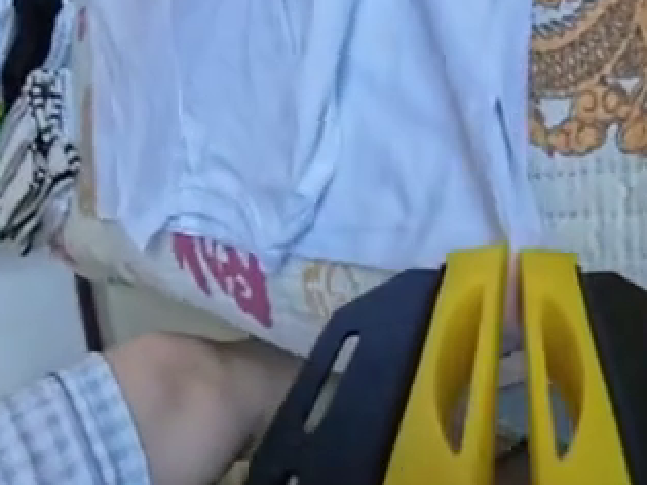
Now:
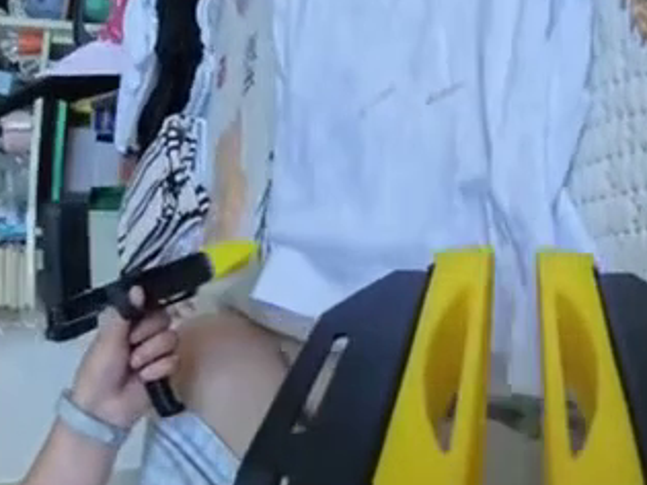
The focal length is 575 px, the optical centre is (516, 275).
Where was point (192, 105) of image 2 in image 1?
[53, 56]
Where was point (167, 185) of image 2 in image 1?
[35, 147]
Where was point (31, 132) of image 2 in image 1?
out of view
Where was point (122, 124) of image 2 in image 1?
out of view
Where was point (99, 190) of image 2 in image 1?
out of view
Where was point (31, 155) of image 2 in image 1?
out of view
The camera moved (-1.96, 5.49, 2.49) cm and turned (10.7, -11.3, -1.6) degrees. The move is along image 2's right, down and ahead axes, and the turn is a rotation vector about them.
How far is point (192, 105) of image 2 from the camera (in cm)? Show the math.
In image 1: (53, 56)
Lens distortion: too large to triangulate
Estimated depth ~ 71.2 cm
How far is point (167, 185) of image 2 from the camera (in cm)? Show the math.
In image 1: (35, 147)
Lens distortion: too large to triangulate
Estimated depth ~ 63.4 cm
